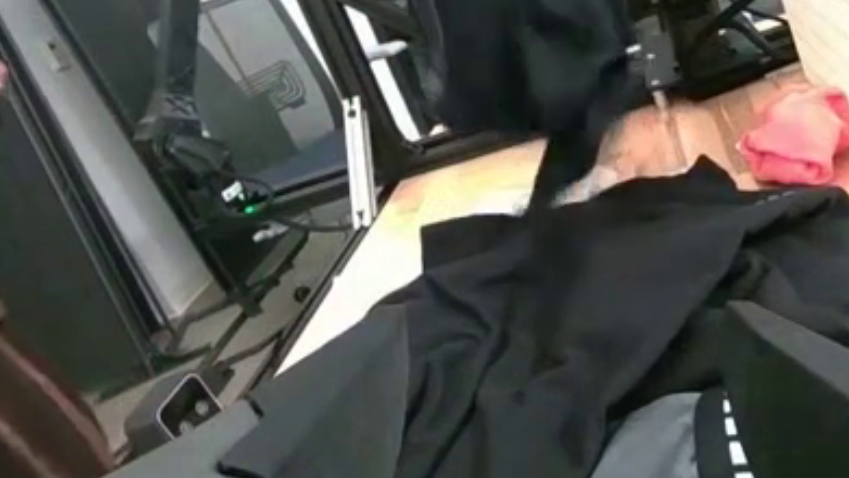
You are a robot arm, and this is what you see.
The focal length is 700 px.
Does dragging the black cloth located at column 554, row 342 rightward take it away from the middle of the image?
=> yes
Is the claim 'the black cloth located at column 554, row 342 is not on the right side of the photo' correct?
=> no
